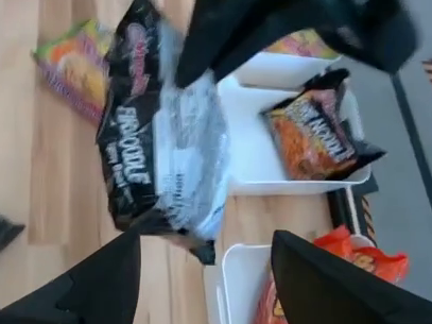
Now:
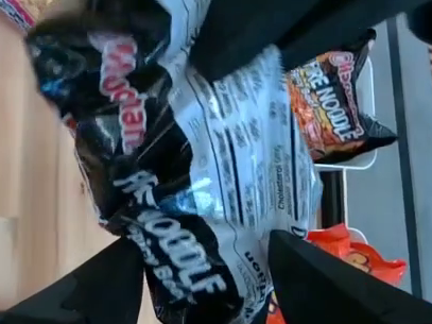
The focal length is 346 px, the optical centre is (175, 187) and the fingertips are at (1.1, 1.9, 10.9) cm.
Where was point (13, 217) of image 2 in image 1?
[64, 244]
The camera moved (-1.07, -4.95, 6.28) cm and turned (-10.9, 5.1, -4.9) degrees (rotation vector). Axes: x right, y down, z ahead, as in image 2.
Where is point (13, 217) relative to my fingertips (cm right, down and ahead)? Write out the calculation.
Same point in image 1: (64, 244)
Lens distortion: small
Without the rotation = (64, 244) rotated by (10.9, -5.1, 4.9) degrees = (29, 167)
Disparity in y = 167 − 217 = -50 px
Pixels from centre = 167 − 187 = -20 px
Depth = (focal length × move down − pixels from centre × move ahead) ÷ disparity = (346 × (-4.95) − (-20) × 6.28) ÷ (-50) = (-1712.7 − (-125.6)) ÷ (-50) = -1587.1 ÷ (-50) = 31.7 cm
Right of the camera = (x − centre x) × depth ÷ focal length = (13 − 175) × 31.7 ÷ 346 = -14.8 cm
Down from the camera = (y − centre y) × depth ÷ focal length = (217 − 187) × 31.7 ÷ 346 = 2.7 cm
From the fingertips = (right, down, depth) − fingertips = (-14.8, 2.7, 31.7) − (1.1, 1.9, 10.9) = (-15.9, 0.8, 20.8) cm
If I closed now, would that point be between the fingertips? no
